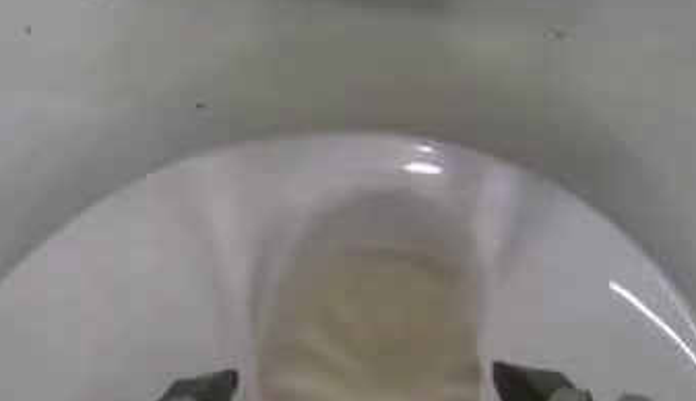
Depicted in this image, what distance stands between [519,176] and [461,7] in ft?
0.26

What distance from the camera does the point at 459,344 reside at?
0.27 metres

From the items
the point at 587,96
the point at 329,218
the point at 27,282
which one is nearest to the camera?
the point at 27,282

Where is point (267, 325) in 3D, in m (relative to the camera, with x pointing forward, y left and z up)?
(0.248, 0.030, -0.046)

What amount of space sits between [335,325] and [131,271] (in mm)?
79

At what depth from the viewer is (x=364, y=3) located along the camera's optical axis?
282 millimetres

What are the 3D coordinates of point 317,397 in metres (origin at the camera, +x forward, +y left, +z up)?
(0.264, 0.012, -0.077)

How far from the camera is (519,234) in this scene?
10.34 inches

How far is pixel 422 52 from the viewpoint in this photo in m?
0.28

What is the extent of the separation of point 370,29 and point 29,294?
6.40 inches

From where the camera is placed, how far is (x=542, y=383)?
7.85 inches

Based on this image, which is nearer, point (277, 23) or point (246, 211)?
point (246, 211)

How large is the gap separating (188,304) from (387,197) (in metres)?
0.08

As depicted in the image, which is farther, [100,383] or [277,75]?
[277,75]

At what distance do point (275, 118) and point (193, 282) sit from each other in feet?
0.24

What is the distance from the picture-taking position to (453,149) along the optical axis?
0.26 metres

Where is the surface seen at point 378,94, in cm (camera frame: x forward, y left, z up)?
(27.7, -1.2, 4.2)

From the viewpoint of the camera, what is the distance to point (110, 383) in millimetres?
236

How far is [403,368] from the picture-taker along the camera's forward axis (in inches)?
10.54

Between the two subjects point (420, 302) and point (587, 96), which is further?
point (587, 96)

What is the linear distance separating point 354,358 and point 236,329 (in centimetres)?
4.9

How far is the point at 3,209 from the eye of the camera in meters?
0.25

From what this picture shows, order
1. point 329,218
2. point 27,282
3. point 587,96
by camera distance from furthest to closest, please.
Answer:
point 587,96 > point 329,218 > point 27,282
